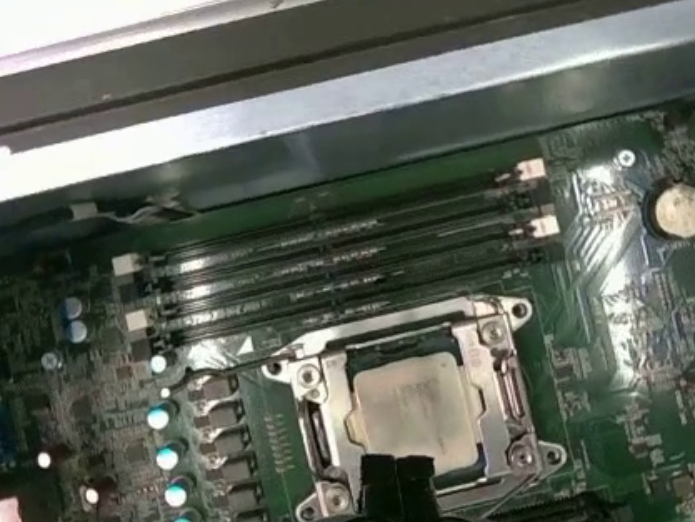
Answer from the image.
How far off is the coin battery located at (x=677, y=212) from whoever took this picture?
24.1 centimetres.
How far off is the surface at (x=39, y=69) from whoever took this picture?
10.0 centimetres.
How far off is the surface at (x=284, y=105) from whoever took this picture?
10.0 centimetres.
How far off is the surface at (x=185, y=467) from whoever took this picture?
25.1 centimetres.
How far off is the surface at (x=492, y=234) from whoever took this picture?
24.4 centimetres.
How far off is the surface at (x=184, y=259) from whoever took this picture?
24.8 centimetres.
